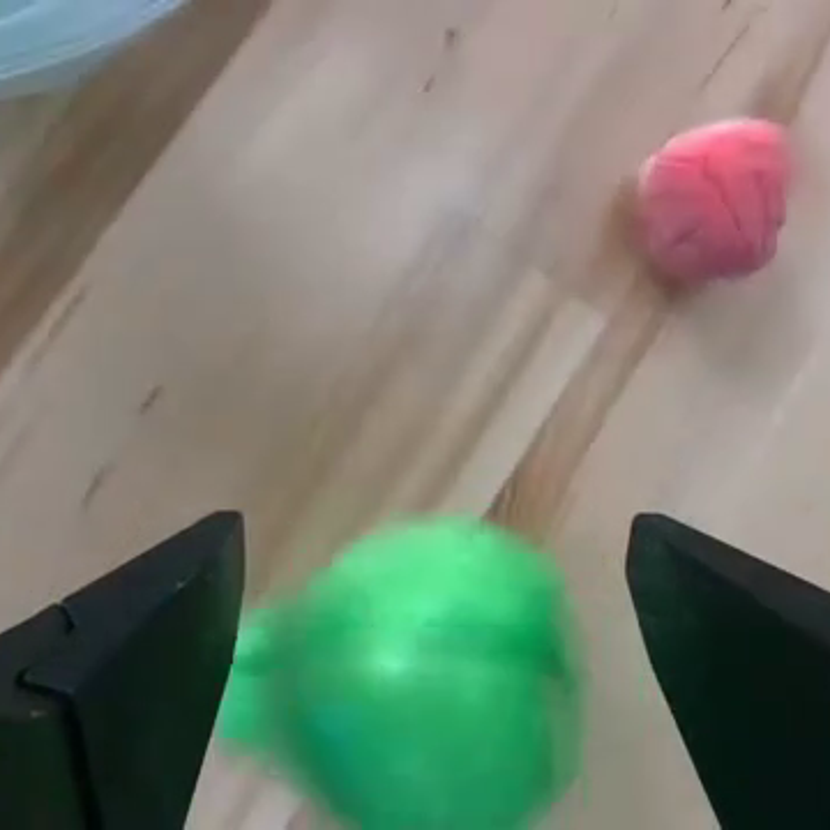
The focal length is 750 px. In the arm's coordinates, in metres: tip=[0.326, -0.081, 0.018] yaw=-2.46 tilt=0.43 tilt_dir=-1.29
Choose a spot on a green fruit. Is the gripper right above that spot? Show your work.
Green fruit: pixel (416, 672)
Spot straight below the gripper: (424, 537)
Gap right in the picture ≈ -0.005 m
Gap up in the picture ≈ -0.018 m
Picture right, in the arm's axes = (cos(yaw), sin(yaw)) = (cos(-2.46), sin(-2.46)) = (-0.777, -0.630)
Picture up, in the arm's axes = (-sin(yaw), cos(yaw)) = (0.630, -0.777)
Move = gap right * picture right + gap up * picture up = -0.005 * (-0.777, -0.630) + (-0.018) * (0.630, -0.777) = (-0.007, 0.017) m
Goal = tip + move = (0.326, -0.081) + (-0.007, 0.017) = (0.319, -0.064) m
Length of the move = sqrt((-0.007)^2 + 0.017^2) = 0.018 m
Lined up (within 0.02 m)? 0.018 < 0.02, so yes
